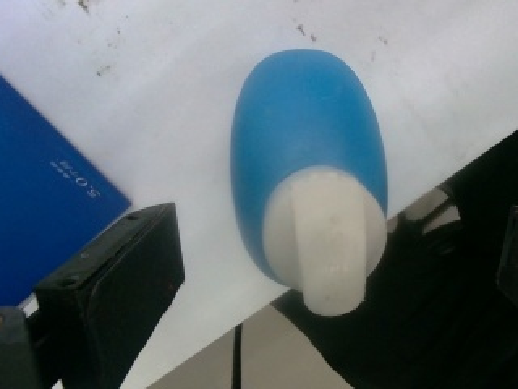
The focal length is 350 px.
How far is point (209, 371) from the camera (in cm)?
123.4
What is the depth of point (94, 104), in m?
0.255
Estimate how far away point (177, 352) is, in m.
0.334
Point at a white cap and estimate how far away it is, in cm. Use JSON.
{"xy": [324, 221], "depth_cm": 8.7}
